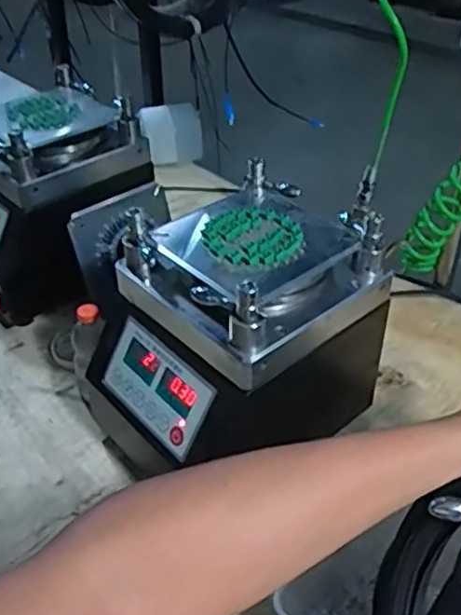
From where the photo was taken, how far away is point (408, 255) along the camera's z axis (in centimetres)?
103.7

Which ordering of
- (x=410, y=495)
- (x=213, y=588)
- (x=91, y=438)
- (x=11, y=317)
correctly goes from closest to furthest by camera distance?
(x=213, y=588)
(x=410, y=495)
(x=91, y=438)
(x=11, y=317)

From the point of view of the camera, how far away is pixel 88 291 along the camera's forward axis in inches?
38.16

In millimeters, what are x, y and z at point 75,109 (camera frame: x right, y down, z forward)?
(-238, -304, 972)

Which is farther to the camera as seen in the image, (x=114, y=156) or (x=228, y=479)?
(x=114, y=156)

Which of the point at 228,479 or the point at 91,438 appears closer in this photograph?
the point at 228,479

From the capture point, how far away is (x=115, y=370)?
714 millimetres

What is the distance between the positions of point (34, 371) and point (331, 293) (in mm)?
481

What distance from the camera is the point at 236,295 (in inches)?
22.15

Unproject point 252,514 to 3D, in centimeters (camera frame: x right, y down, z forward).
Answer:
(1.1, 10.2, 31.4)

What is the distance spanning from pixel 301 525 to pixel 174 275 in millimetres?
388

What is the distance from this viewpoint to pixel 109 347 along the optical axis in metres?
0.724

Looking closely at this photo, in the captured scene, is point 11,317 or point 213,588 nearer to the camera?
point 213,588

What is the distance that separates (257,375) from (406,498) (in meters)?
0.245

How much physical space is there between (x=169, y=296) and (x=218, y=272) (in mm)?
74

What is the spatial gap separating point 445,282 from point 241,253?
1.762 feet

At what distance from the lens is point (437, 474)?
0.363 meters

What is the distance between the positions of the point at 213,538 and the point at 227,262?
0.360m

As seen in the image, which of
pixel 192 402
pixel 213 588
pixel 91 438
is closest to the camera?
pixel 213 588

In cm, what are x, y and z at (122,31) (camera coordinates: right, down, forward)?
(-27.7, -70.9, 162.4)

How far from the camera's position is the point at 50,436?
822 mm

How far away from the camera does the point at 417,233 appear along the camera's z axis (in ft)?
3.210

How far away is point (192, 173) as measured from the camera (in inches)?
54.93
